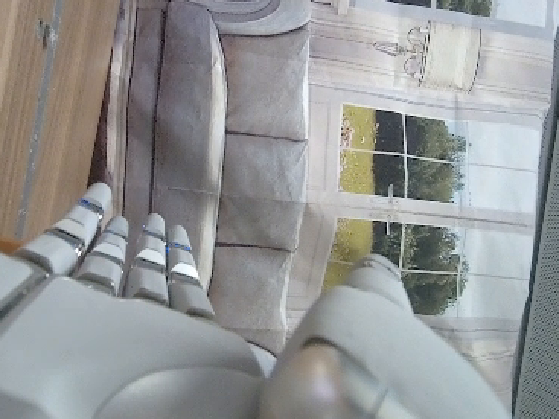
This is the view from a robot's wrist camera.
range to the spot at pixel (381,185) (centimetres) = 66.9
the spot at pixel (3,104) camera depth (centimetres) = 21.5
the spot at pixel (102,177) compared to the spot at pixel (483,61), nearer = spot at pixel (102,177)
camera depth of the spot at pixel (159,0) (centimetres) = 56.4
